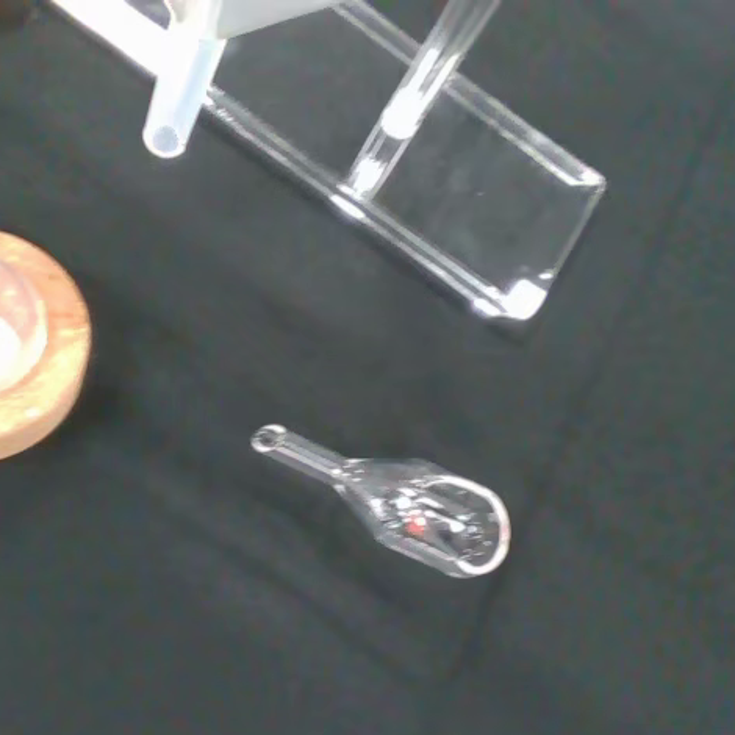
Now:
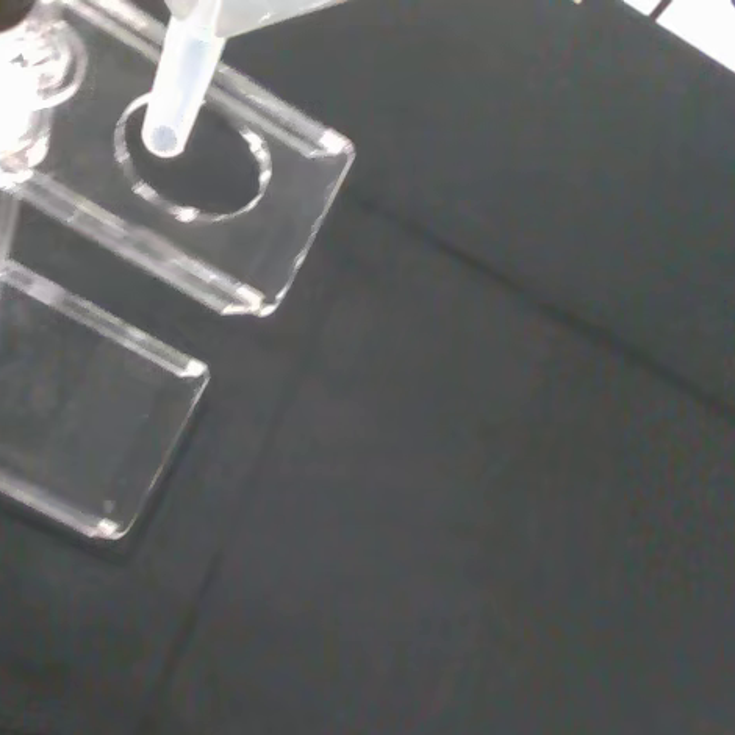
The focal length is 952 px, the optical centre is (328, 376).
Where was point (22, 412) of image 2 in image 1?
[437, 193]
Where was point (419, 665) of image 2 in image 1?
out of view
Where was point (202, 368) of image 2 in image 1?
[598, 178]
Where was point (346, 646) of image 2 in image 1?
[723, 460]
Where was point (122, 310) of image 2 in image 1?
[523, 114]
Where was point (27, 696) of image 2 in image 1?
[442, 442]
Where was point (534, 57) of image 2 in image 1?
out of view
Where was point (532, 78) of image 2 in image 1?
out of view
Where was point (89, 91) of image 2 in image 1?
out of view
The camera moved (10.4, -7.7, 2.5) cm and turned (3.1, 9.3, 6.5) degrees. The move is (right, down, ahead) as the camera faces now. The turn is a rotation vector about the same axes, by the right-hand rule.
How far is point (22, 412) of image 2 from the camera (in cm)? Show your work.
In image 1: (437, 193)
Lens distortion: small
Corrected for the turn = (437, 193) rotated by (-3.1, -9.3, -6.5) degrees = (264, 244)
Parallax in x = 264 - 22 = 242 px
Pixels from centre = 264 - 328 = -64 px
Depth = (focal length * move right - pixels from centre * move ahead) / parallax = (952 * 10.4 - (-64) * 2.5) / 242 = (9900.8 - (-160)) / 242 = 10060.8 / 242 = 41.6 cm
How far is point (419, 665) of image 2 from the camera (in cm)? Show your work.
In image 1: out of view, so can't triangulate
Depth: about 44.9 cm
